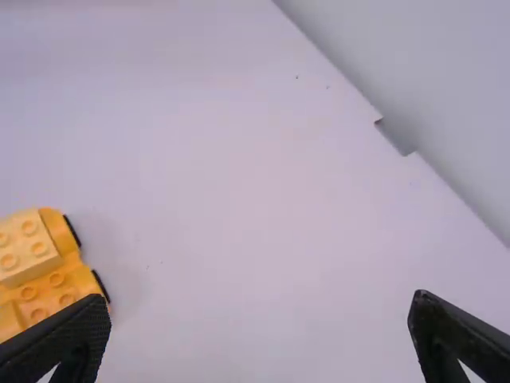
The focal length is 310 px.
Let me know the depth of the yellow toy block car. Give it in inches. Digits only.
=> 7.7
